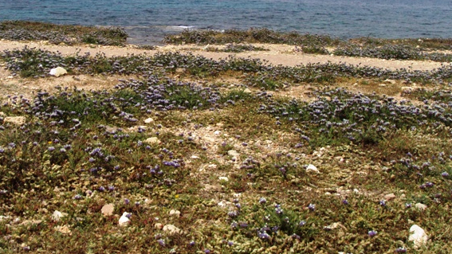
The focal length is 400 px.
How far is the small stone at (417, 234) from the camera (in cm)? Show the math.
Endpoints: (409, 227), (425, 244)
Actual span ≈ 29.2 cm
Span in the image = √((425 − 409)² + (244 − 227)²) = 23 px
Depth = focal length × actual span / span in the image = 400 × 29.2 / 23 = 507.8 cm
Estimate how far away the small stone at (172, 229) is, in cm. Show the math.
Endpoints: (162, 229), (180, 229)
Actual span ≈ 23.9 cm
Span in the image = 180 − 162 = 18 px
Depth = focal length × actual span / span in the image = 400 × 23.9 / 18 = 531.1 cm
